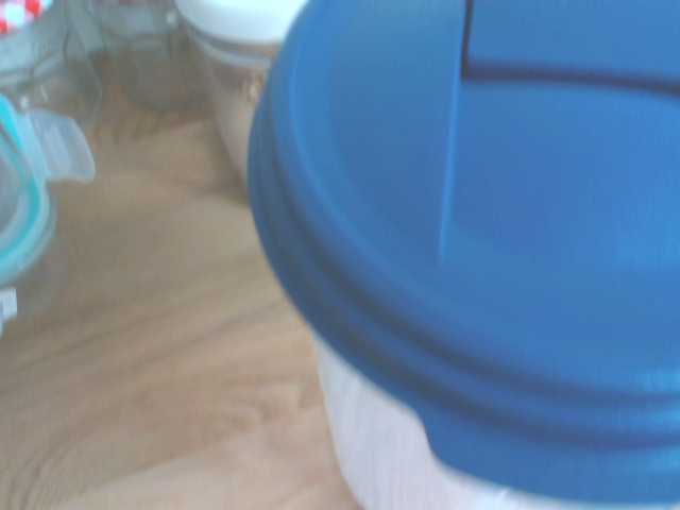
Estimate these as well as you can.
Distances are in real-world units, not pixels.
How far are pixel (164, 290) and pixel (40, 92) from each other? Tell me briefly. -> Just about 0.145 m.
pixel (249, 478) or pixel (164, 290) nearer to camera
Tell me briefly. -> Pixel (249, 478) is closer.
Tell which is farther away: pixel (181, 217) or pixel (34, 150). Tell me briefly. -> Pixel (181, 217), I'd say.
Estimate depth: pixel (172, 60). Tell me briefly. -> Pixel (172, 60) sits about 0.396 m away.
Compute the depth of pixel (40, 92) in camera coordinates. Tell me briefly. -> I'd say 0.384 m.
How far does pixel (169, 32) lie from the point of view of this shot? Tell me briefly. -> 0.379 m from the camera.
